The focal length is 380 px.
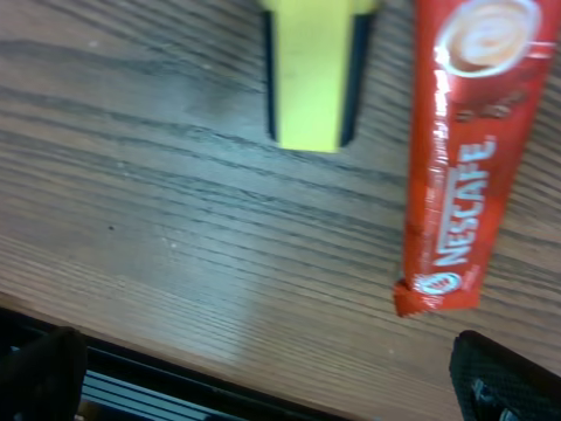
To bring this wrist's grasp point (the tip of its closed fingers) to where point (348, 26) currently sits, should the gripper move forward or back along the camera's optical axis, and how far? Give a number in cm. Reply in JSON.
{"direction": "back", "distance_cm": 1.7}

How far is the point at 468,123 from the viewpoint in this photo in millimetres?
91

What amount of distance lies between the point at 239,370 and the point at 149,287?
0.088m

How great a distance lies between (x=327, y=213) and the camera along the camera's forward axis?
0.135 m

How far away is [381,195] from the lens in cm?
12.5

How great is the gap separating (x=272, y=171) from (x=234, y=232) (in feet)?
0.118

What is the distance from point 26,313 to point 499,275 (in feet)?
0.859

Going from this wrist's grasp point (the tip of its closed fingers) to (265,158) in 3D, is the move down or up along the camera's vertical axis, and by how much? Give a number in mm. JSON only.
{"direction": "up", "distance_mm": 51}

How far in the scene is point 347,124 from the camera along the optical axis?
0.095m

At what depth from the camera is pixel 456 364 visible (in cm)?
9.4

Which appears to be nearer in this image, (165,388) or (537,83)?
(537,83)

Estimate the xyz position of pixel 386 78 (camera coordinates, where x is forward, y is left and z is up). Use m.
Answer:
(0.099, -0.028, 0.034)

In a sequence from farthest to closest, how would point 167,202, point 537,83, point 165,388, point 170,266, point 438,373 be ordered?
point 165,388
point 438,373
point 170,266
point 167,202
point 537,83

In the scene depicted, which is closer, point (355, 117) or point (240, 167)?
point (355, 117)

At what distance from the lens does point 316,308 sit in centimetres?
17.6

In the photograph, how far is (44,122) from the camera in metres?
0.126

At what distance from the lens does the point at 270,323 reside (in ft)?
0.630

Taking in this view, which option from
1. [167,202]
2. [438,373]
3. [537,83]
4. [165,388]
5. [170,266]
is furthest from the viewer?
[165,388]

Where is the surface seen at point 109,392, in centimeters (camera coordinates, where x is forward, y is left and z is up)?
(24.9, 11.4, -12.1)

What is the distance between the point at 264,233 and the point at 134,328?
12.4 cm

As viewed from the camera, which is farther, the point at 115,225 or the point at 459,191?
the point at 115,225

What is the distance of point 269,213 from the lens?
0.139m

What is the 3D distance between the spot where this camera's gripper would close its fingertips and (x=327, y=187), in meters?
0.056

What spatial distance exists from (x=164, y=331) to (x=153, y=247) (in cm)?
7.6

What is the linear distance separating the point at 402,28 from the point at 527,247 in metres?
0.088

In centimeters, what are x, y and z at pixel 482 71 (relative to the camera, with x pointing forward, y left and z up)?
(8.3, -4.4, 3.0)

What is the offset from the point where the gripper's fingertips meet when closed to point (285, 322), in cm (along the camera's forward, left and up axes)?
(9.4, -0.5, -2.1)
